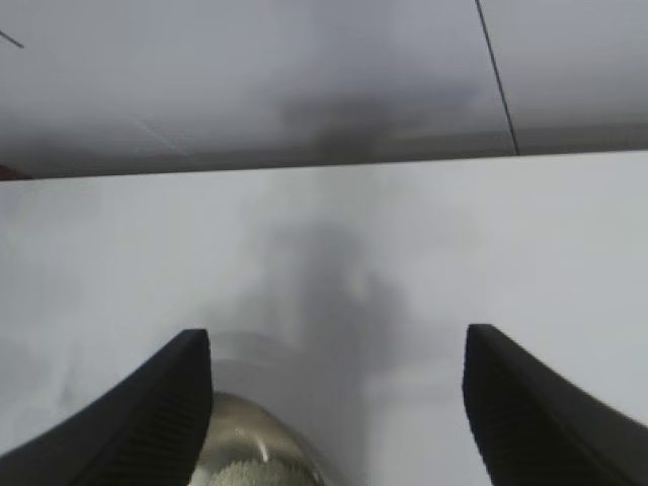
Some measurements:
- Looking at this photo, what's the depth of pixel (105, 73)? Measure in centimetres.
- Approx. 53.1 cm.
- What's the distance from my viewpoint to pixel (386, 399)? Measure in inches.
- Approx. 14.7 in.
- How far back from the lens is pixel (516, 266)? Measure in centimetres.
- Approx. 38.0 cm.
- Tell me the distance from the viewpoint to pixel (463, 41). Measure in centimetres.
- Approx. 40.5 cm.
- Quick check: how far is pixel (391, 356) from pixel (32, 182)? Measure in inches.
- Approx. 19.9 in.
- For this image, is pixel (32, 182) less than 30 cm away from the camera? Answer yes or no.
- No.
